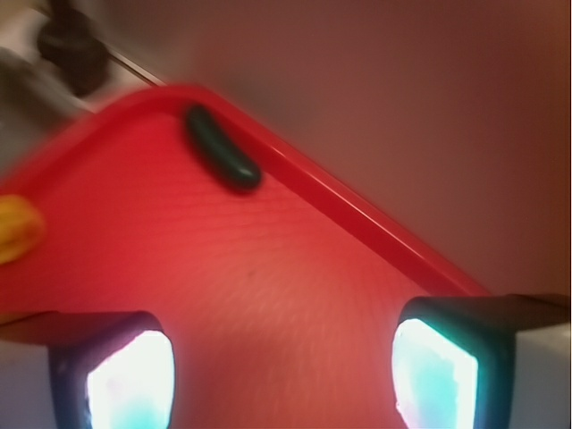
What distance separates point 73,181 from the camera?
0.533 feet

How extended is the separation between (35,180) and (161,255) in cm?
7.9

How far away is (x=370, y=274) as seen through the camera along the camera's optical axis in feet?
0.574

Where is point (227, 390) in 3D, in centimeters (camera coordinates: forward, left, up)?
(14.0, 2.1, -8.3)

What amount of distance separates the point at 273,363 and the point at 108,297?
0.293 ft

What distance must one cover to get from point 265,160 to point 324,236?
5.9 cm

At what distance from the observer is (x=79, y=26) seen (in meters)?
0.166

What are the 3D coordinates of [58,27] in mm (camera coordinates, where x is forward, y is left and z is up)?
(165, 132, 119)

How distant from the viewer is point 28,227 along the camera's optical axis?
13.8 cm

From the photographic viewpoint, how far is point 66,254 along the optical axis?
0.148 metres

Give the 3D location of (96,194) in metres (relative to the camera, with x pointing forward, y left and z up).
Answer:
(0.162, 0.099, 0.014)

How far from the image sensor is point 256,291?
15.9cm

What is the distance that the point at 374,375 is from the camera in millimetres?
154

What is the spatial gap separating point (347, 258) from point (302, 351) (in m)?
0.059

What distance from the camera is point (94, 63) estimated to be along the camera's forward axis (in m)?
0.175

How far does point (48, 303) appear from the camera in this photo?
0.454ft

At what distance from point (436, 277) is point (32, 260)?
0.739ft

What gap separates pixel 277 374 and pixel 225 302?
0.146 feet
